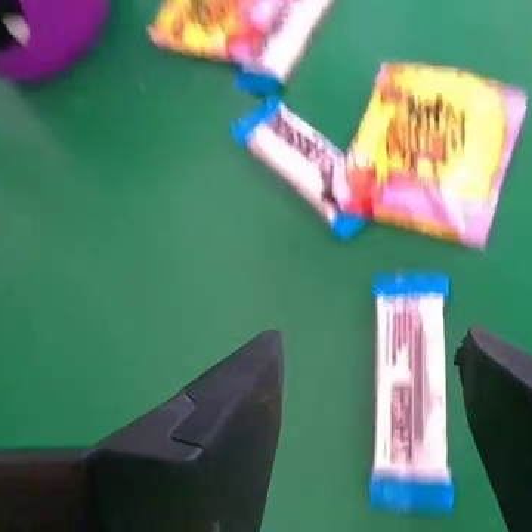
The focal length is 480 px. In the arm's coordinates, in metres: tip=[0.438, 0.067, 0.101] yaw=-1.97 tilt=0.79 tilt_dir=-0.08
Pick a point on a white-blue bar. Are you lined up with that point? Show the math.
White-blue bar: at (410, 387)
Where the gripper would land, going straight down: (428, 394)
Offset right in the image ≈ -0.007 m
Offset up in the image ≈ 0.004 m
Image right, in the arm's axes = (cos(yaw), sin(yaw)) = (cos(-1.97), sin(-1.97)) = (-0.389, -0.921)
Image up, in the arm's axes = (-sin(yaw), cos(yaw)) = (0.921, -0.389)
Move = offset right * image right + offset up * image up = -0.007 * (-0.389, -0.921) + 0.004 * (0.921, -0.389) = (0.006, 0.005) m
Goal = tip + move = (0.438, 0.067) + (0.006, 0.005) = (0.444, 0.072) m
Length of the move = sqrt(0.006^2 + 0.005^2) = 0.008 m
Lined up (within 0.02 m)? 0.008 < 0.02, so yes
